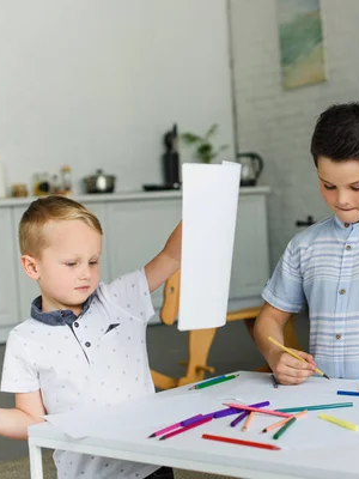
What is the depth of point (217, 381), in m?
1.604
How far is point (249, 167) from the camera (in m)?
6.785
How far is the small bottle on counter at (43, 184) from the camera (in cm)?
599.6
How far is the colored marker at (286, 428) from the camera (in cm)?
122.2
